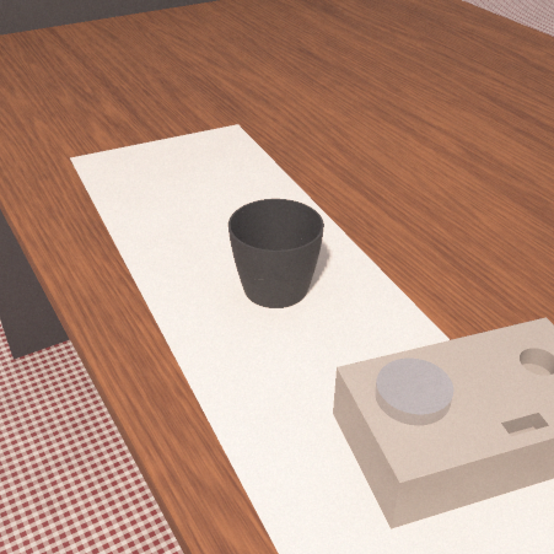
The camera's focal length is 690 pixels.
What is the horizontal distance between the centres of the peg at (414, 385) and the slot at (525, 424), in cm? 7
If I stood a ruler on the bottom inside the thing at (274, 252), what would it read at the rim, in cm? 6
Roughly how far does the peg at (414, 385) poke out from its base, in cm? 1
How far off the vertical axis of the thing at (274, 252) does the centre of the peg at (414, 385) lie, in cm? 20
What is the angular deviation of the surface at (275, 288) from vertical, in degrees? 11
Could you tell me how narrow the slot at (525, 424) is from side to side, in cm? 1
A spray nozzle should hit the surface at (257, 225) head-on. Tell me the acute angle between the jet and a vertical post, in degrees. 82
